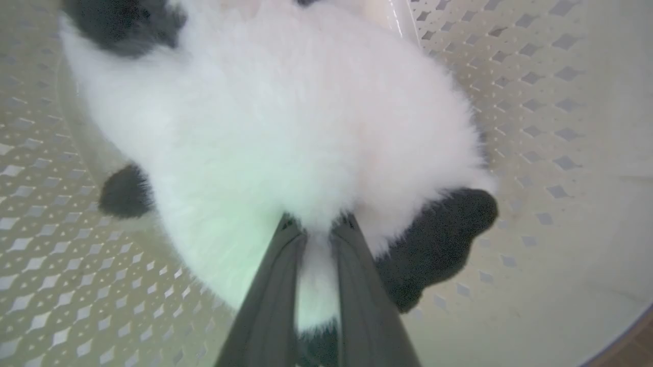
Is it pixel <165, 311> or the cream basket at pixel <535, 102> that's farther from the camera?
pixel <165, 311>
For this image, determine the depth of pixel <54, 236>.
0.131 m
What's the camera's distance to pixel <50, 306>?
0.118 m
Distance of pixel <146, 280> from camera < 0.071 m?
no
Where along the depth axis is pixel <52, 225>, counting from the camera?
0.132 m
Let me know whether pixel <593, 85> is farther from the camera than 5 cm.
yes
